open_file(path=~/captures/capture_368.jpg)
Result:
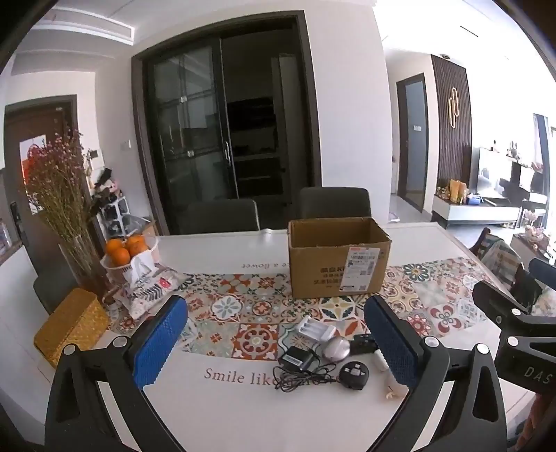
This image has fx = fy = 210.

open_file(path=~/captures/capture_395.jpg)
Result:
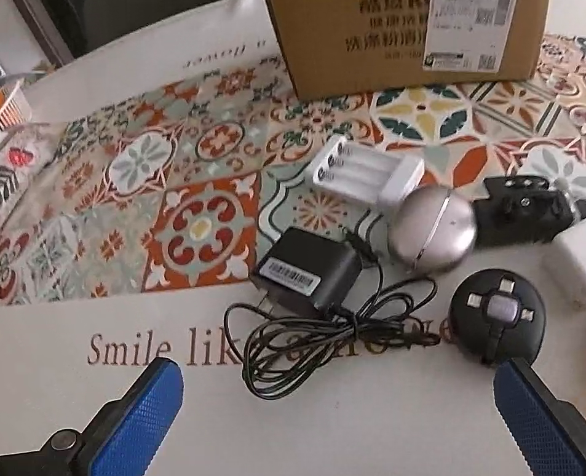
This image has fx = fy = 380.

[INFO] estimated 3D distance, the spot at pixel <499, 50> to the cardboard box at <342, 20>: 0.14 m
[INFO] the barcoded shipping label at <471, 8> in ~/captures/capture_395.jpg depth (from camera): 0.24 m
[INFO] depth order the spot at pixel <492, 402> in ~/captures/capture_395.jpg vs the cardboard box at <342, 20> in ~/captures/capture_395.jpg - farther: the cardboard box at <342, 20> in ~/captures/capture_395.jpg
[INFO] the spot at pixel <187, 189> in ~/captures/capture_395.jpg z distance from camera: 0.32 m
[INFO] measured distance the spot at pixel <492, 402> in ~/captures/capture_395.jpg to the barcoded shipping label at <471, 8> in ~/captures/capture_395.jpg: 0.29 m
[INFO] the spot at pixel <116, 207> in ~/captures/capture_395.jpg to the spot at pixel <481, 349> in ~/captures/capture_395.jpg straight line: 0.33 m
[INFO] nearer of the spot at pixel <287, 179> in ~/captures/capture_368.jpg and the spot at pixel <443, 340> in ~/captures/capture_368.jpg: the spot at pixel <443, 340> in ~/captures/capture_368.jpg
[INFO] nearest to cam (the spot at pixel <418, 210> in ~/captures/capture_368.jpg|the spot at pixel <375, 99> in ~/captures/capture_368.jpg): the spot at pixel <375, 99> in ~/captures/capture_368.jpg
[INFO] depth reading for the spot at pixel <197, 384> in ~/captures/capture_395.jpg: 0.22 m
